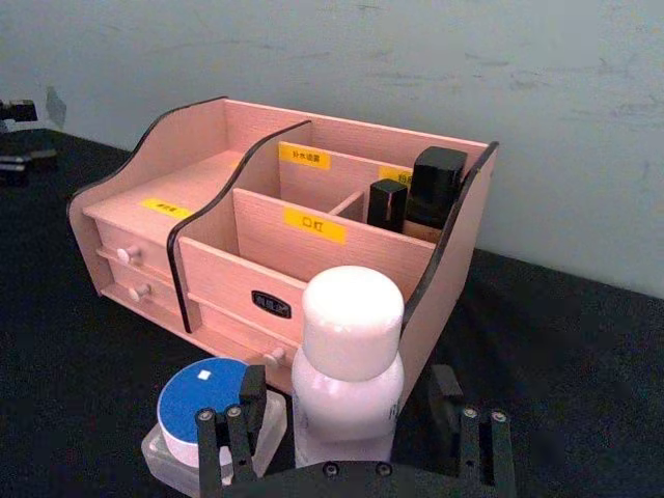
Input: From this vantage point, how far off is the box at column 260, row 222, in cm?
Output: Looks like 30.7 cm.
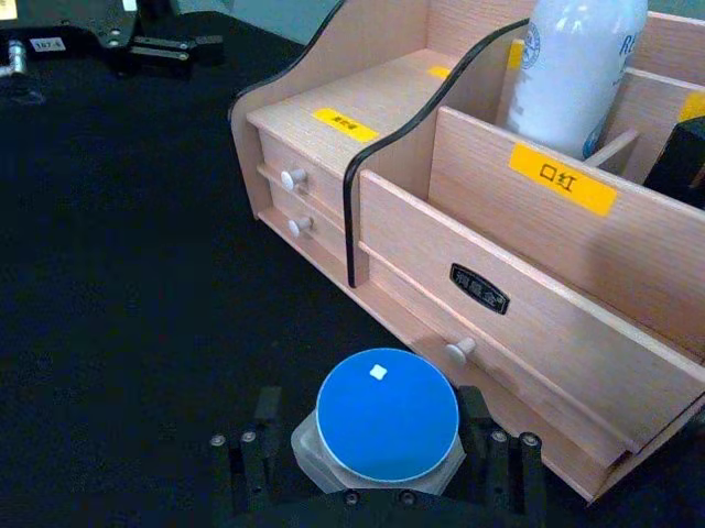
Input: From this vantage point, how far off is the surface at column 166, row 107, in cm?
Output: Looks like 48.2 cm.
